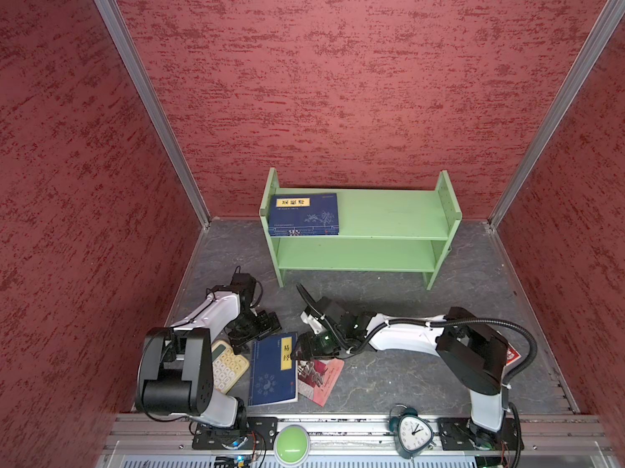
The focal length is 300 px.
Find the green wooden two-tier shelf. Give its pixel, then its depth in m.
(411, 229), 0.813 m
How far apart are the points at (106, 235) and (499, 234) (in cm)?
134.1
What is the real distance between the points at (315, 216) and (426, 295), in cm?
47.4
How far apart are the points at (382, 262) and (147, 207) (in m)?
0.722
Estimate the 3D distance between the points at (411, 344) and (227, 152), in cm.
86.3
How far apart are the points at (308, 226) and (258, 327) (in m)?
0.298
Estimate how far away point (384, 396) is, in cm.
81.7
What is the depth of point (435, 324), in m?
0.532
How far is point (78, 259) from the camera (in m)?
0.656
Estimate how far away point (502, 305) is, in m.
0.998
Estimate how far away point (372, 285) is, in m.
1.048
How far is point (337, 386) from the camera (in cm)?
83.3
